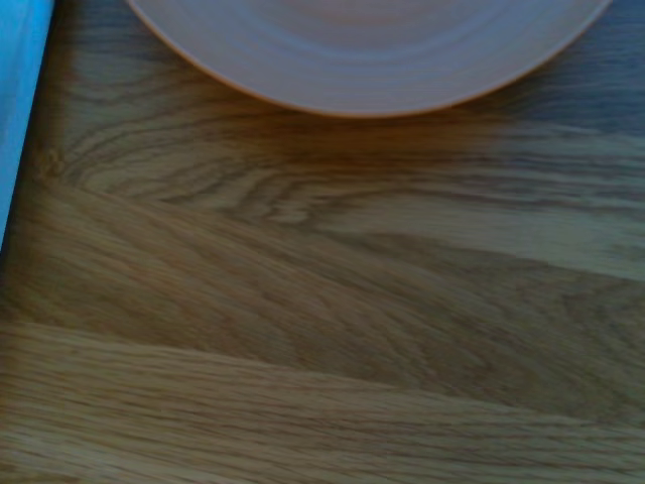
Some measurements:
is the camera less than 0.1 metres away from the spot at 93,420
A: No
B: Yes
Answer:
A: No
Please tell me the depth of the spot at 328,334 as seen from the camera.
A: 0.221 metres
B: 0.424 metres
Answer:
A: 0.221 metres
What is the depth value of the spot at 510,241?
A: 0.369 metres
B: 0.221 metres
C: 1.025 metres
D: 0.615 metres
Answer:
B: 0.221 metres
what's the real distance the spot at 510,241 to the spot at 204,255
A: 0.030 metres
B: 0.046 metres
C: 0.072 metres
D: 0.113 metres
Answer:
D: 0.113 metres
Compute the depth of the spot at 514,87 in camera coordinates.
A: 0.319 metres
B: 0.452 metres
C: 0.225 metres
D: 0.639 metres
Answer:
C: 0.225 metres
Find the distance between the spot at 537,206 and the camera.
A: 1.164 metres
B: 0.222 metres
C: 0.670 metres
D: 0.386 metres
Answer:
B: 0.222 metres
How far does the spot at 93,420 sit from the spot at 164,239?
A: 0.071 metres
B: 0.142 metres
C: 0.288 metres
Answer:
A: 0.071 metres
Camera-to-spot at 164,239 range?
A: 0.092 metres
B: 0.225 metres
C: 0.144 metres
D: 0.059 metres
Answer:
B: 0.225 metres
